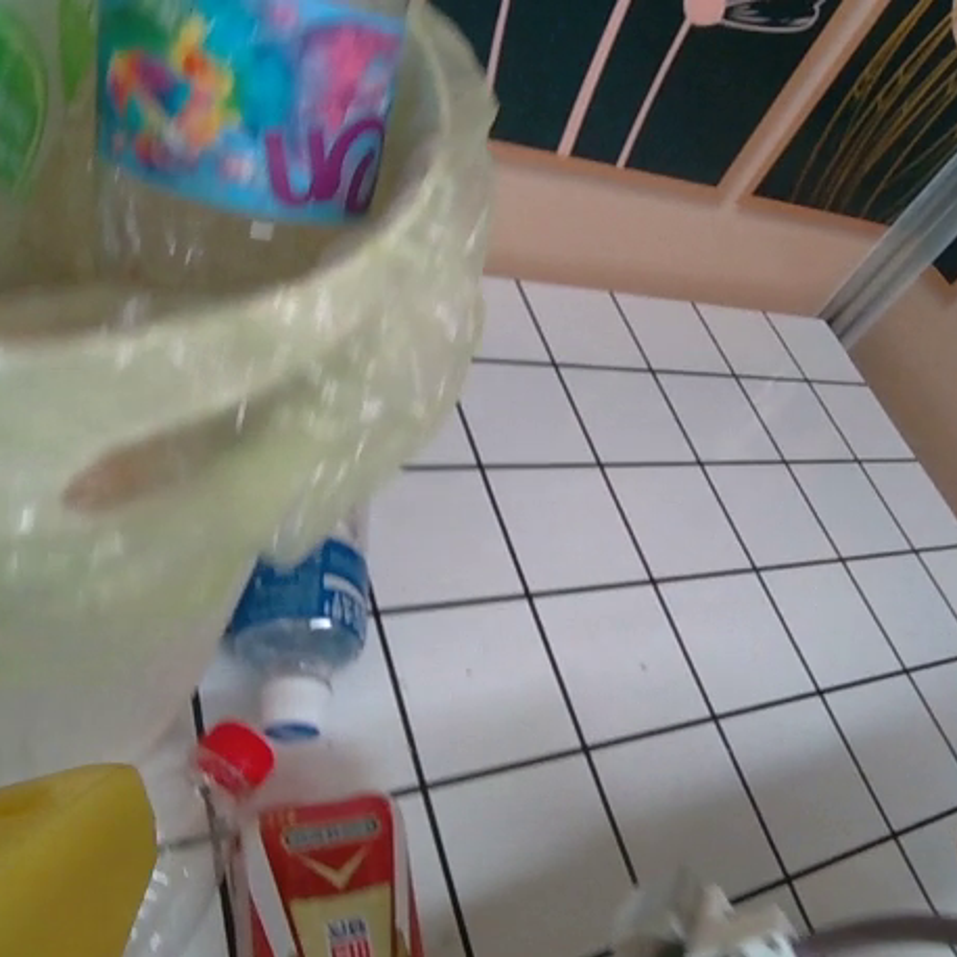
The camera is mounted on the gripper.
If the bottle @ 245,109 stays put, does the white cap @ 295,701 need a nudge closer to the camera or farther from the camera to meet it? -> closer
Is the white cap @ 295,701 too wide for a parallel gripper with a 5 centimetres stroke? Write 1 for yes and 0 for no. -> 0
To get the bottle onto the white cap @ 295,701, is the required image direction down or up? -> down
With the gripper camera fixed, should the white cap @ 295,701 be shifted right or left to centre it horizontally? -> right
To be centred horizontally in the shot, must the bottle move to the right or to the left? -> right
